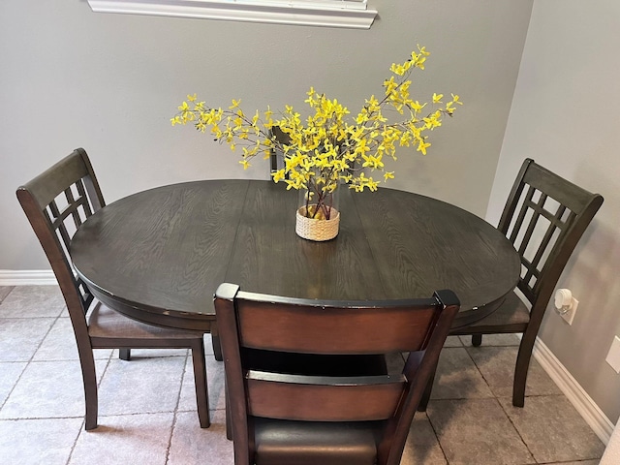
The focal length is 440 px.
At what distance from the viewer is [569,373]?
1939 millimetres

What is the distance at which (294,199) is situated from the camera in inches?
70.7

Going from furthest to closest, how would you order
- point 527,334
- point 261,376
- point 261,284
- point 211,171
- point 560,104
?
point 211,171, point 560,104, point 527,334, point 261,284, point 261,376

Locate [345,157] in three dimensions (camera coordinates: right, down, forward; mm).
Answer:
(98, -208, 1221)

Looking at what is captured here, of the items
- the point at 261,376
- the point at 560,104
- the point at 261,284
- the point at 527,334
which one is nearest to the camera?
the point at 261,376

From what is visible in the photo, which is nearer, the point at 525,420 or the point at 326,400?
the point at 326,400

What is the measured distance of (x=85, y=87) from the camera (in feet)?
6.97

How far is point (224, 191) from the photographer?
1.84 meters

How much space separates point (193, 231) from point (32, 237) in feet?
4.74

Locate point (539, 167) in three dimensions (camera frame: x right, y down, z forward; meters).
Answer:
(0.89, -0.26, 1.72)

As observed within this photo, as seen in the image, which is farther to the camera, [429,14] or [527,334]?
[429,14]

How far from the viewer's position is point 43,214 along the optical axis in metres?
1.27

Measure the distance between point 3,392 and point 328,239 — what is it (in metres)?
1.47

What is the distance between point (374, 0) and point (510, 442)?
199cm

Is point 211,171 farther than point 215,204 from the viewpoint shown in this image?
Yes

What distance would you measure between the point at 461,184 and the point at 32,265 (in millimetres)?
2459

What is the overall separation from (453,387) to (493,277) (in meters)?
0.84

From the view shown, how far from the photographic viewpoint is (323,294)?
1165 millimetres

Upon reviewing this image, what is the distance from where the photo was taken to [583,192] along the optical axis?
58.1 inches

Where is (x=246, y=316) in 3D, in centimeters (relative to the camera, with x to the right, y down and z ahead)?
(-12, 16, 81)

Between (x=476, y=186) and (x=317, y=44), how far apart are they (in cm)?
119

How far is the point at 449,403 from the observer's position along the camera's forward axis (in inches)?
72.2

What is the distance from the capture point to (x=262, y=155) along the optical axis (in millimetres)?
2307
